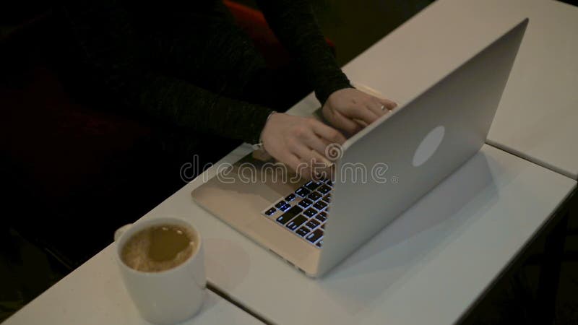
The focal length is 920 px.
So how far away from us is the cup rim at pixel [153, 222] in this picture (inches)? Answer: 40.4 inches
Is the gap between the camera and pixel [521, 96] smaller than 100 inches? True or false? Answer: True
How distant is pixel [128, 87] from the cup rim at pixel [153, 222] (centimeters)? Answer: 33.3 centimeters
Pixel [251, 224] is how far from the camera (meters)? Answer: 1.136 meters
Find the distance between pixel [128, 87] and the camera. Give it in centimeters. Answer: 130.2 centimeters
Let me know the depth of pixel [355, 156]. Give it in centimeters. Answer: 96.4 centimeters
